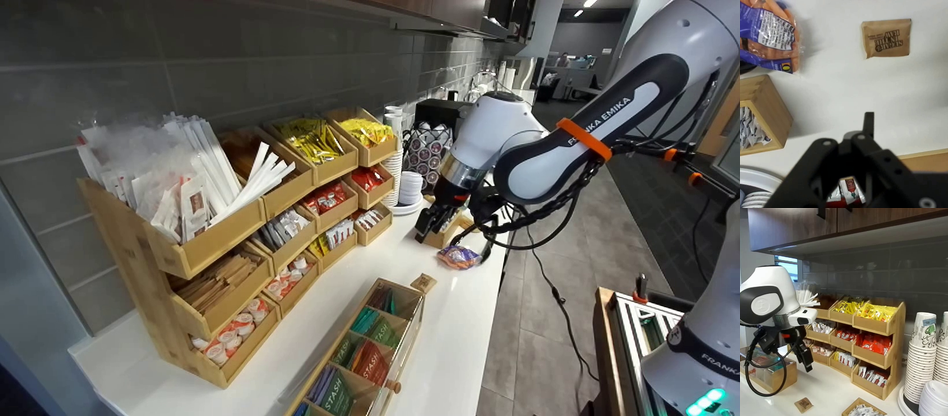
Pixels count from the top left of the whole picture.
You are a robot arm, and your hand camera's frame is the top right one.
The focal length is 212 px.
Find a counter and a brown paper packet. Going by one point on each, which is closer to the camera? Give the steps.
Counter: at (831, 92), depth: about 34.1 cm
Brown paper packet: at (887, 38), depth: about 28.6 cm
Comparison: 28.6 < 34.1
Answer: brown paper packet
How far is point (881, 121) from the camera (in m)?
0.38
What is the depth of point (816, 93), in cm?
34.2
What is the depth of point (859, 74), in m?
0.32
